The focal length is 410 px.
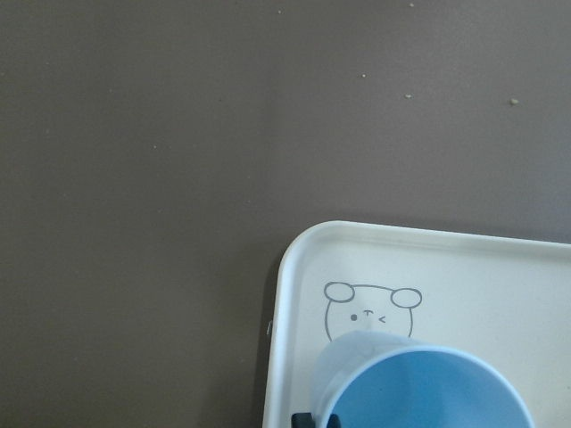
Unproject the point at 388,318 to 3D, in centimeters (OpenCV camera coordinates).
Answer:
(6.2, 6.2, 25.0)

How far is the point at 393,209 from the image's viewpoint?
0.846ft

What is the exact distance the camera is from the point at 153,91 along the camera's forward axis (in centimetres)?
25.2

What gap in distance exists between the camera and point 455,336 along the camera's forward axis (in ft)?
0.829

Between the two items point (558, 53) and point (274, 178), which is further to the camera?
point (558, 53)

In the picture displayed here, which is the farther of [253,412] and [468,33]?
[468,33]

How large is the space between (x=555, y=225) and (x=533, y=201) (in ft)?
0.066

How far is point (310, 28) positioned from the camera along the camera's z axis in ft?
0.866

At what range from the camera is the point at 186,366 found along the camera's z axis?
9.44 inches

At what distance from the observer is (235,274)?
24.7 cm

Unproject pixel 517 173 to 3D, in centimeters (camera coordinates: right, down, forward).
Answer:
(14.8, -2.8, 26.6)

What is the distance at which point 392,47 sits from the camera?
0.267 meters

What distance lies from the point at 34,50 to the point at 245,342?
21.6 centimetres

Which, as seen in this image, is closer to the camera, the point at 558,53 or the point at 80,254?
the point at 80,254

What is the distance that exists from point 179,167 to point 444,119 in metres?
0.169

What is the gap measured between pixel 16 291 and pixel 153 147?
0.370ft

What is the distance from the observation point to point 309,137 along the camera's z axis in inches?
10.14

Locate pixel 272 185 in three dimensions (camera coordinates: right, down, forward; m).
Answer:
(-0.008, -0.019, 0.253)

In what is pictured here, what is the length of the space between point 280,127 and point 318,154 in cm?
2.9

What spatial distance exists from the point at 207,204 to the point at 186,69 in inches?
3.35

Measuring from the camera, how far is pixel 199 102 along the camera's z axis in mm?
254
